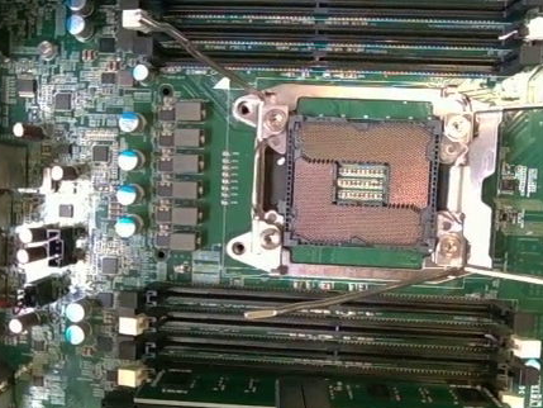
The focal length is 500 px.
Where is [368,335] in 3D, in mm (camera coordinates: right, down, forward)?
(39, 52, 199)

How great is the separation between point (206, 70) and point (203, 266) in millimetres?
79

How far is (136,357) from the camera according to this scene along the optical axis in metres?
0.188

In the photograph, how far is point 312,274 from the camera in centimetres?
20.0

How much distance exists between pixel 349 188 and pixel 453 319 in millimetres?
67

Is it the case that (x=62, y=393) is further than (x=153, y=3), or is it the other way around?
(x=62, y=393)

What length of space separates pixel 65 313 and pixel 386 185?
0.143m

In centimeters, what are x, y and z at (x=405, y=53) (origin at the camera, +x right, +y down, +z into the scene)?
(5.2, -5.8, 19.4)

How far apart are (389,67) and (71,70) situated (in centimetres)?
12.9

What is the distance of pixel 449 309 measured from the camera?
0.646 feet

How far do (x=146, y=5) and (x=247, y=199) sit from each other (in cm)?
8.4

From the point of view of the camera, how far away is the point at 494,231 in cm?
19.6

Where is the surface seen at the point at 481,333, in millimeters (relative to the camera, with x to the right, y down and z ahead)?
(83, 51, 196)

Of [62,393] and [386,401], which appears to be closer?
[386,401]

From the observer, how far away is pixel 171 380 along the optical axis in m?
0.187

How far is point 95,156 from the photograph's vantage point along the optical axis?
204mm

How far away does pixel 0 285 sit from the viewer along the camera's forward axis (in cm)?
20.5

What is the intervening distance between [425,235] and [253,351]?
83mm

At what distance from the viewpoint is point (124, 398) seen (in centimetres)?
20.1

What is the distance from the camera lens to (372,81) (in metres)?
0.197
